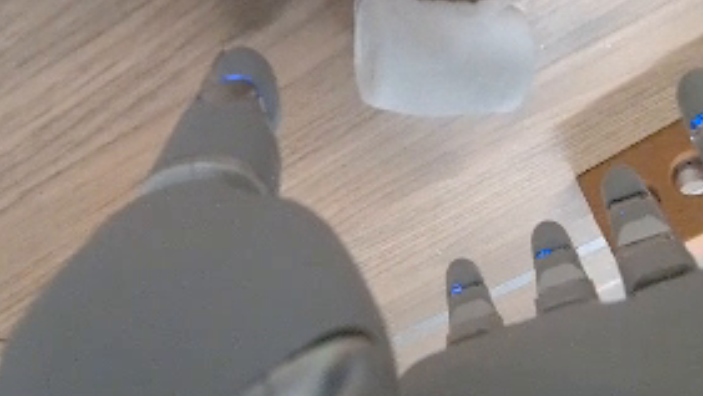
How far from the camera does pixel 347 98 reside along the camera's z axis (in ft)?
0.661

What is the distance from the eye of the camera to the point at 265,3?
16.3 cm

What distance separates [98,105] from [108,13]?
3.5cm

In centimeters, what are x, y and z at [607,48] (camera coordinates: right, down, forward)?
(10.3, -5.5, 20.8)

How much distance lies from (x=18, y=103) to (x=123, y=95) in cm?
2.8

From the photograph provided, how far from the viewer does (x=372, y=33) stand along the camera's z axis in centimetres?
15.1

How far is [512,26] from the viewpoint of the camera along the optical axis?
16.1 cm

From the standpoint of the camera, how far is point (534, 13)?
0.185 metres

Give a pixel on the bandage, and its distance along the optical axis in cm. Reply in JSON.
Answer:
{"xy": [444, 53], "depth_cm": 15.5}

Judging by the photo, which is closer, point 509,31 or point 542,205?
point 509,31

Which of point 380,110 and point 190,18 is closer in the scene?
point 190,18

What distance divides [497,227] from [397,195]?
81 mm

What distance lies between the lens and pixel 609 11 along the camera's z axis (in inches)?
7.57

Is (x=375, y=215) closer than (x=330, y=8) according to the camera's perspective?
No

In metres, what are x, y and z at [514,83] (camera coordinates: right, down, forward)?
(0.051, -0.033, 0.165)

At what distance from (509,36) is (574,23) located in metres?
0.050

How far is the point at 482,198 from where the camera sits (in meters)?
0.282

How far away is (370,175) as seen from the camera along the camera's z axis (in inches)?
9.57
